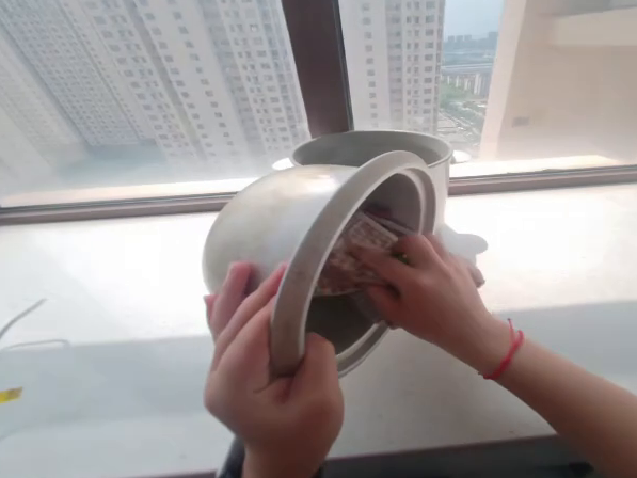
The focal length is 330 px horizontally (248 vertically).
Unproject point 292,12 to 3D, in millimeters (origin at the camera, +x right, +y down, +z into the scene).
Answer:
(-38, -414, 418)

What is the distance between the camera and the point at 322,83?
1.603 feet

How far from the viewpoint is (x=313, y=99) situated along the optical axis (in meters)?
0.512

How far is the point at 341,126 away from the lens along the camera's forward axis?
54.6 centimetres

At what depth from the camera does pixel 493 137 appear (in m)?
1.366

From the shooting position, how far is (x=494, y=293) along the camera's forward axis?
0.417m

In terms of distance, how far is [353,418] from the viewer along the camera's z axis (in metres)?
0.331

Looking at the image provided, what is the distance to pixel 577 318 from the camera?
0.364 meters

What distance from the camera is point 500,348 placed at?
9.64 inches

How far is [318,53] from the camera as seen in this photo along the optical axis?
45.4cm

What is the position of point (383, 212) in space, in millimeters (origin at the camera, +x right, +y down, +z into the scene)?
(74, -40, 362)

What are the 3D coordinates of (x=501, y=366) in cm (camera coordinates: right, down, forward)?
(13.9, 12.6, 24.6)
